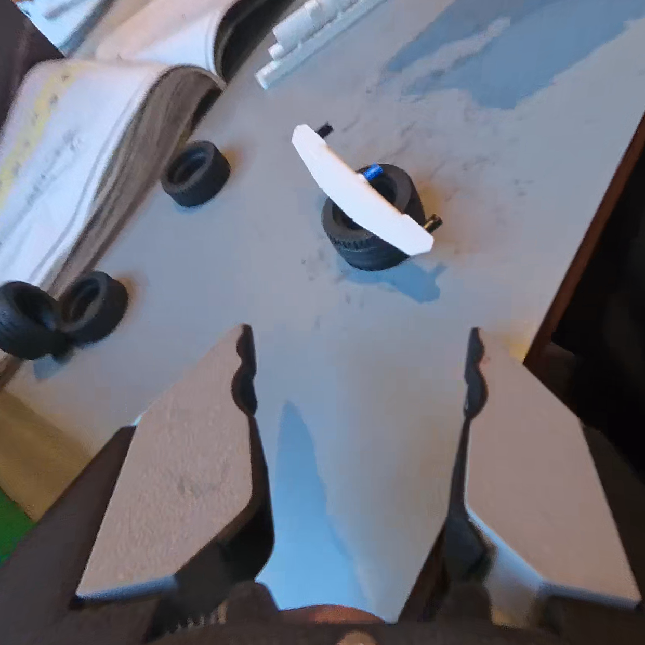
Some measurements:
[request] Measured from the camera, is the point at (531, 591) farther than the point at (532, 308)? True or false?
[reply] false
[request] Is the point at (448, 265) more remote from the camera than the point at (24, 497)? True or false?
[reply] false
[request] how far the point at (312, 432) from the point at (448, 265)
(Unit: mm) Number only.
[reply] 92
[request] What distance separates the point at (24, 497) from the point at (490, 385)? (Unit: mm) Number only.
[reply] 250
